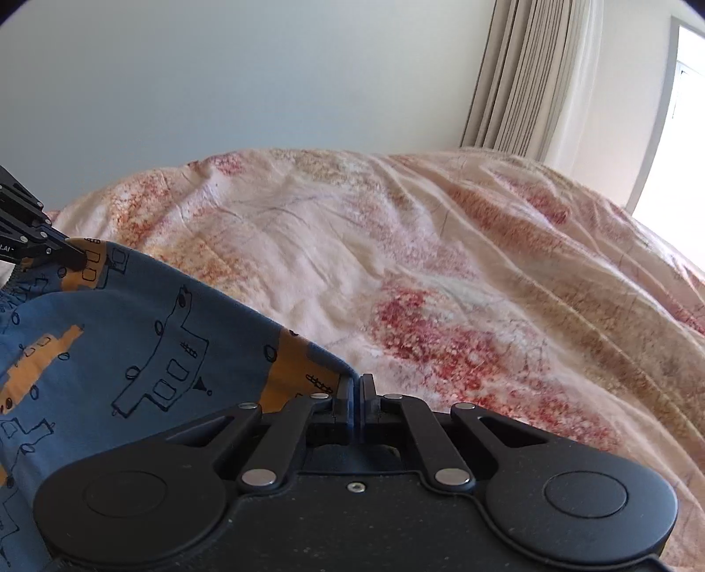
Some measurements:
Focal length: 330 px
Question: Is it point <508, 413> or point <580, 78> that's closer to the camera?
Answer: point <508, 413>

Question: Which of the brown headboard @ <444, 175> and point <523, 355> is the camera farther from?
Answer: brown headboard not found

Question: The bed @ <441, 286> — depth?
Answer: 33.9cm

